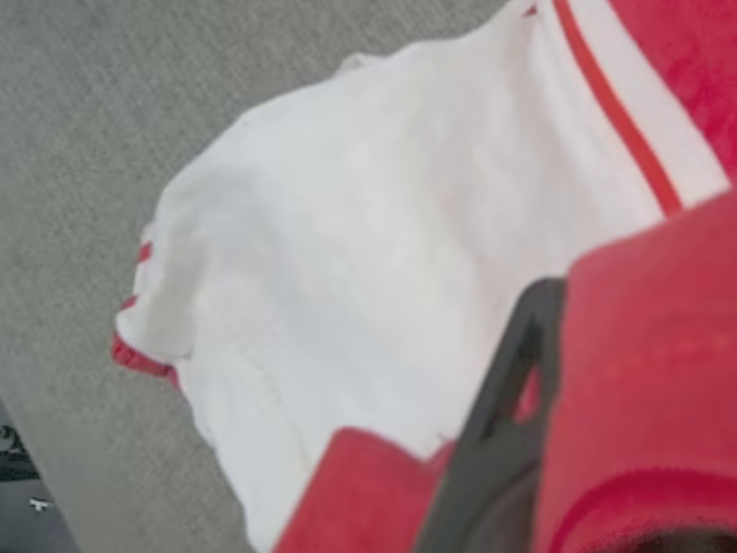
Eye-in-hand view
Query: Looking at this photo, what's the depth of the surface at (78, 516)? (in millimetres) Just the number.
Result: 240
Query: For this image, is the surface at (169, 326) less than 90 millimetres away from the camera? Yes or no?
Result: No
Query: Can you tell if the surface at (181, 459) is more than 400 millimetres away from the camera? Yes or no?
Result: No
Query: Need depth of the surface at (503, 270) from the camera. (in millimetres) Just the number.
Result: 155
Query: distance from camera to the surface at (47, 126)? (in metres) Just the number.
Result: 0.248
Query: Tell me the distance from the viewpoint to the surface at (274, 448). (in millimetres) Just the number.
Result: 182
